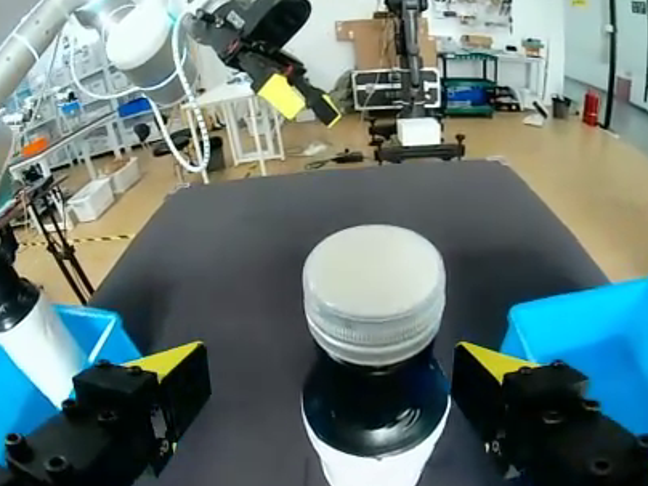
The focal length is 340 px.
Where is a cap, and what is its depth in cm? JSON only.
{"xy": [372, 276], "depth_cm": 8.8}
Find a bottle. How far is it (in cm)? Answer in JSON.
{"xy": [376, 388], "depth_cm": 9.4}
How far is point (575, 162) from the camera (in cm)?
241.9
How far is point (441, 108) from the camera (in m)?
3.589
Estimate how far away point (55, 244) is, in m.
1.119
